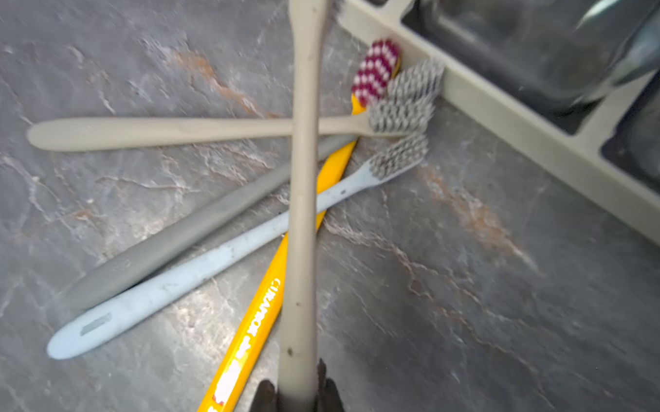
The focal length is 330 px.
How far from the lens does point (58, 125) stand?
14.6cm

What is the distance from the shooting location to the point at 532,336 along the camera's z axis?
13.1 centimetres

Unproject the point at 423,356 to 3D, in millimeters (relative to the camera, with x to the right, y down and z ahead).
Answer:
(36, 55, 132)

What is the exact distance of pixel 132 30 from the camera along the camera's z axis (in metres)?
0.152

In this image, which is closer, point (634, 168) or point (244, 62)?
point (634, 168)

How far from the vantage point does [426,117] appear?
0.125m

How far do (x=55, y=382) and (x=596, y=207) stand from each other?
0.794 ft

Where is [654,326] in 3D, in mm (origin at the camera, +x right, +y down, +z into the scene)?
(113, 40, 129)

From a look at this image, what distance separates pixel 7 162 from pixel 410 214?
0.200 metres

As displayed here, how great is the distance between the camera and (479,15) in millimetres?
119

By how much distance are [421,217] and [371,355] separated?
5.6cm

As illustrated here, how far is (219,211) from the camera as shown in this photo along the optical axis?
0.139 metres

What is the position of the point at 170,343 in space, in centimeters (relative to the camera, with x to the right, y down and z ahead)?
(-7.2, 5.8, 13.8)

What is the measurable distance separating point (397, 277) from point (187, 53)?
0.436 ft

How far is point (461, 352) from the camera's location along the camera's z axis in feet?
0.432

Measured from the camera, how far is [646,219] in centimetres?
12.5

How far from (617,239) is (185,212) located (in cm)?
16.9

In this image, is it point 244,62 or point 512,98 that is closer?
point 512,98

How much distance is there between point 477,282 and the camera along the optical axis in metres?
0.133

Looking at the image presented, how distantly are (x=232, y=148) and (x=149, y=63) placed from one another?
5.9 cm
